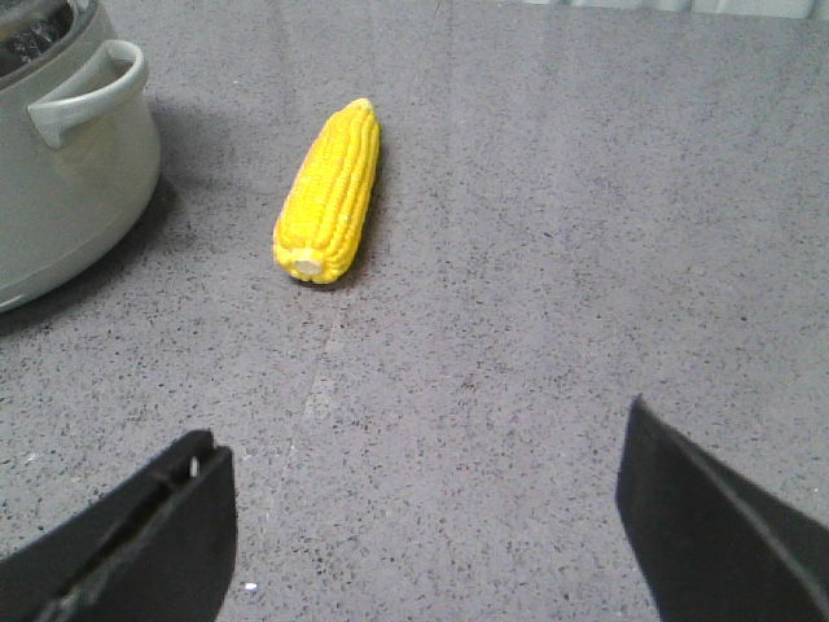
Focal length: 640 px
- the yellow corn observed depth: 368 millimeters
- the yellow corn real width: 47 millimeters
